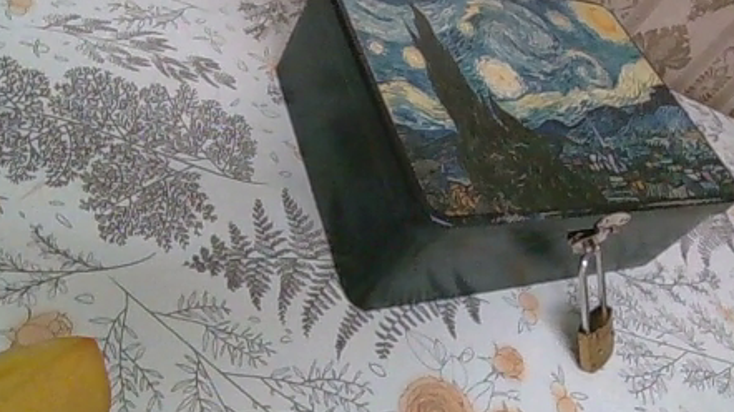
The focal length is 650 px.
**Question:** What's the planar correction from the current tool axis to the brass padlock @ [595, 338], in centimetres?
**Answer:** 9.6 cm right, 18.7 cm down

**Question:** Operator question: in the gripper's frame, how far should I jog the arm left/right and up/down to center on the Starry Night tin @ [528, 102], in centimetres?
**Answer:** 6.0 cm right, 7.2 cm down

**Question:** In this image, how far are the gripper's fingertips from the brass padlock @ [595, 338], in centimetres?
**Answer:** 29.0 cm

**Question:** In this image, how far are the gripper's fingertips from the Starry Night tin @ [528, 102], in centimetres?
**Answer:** 27.5 cm

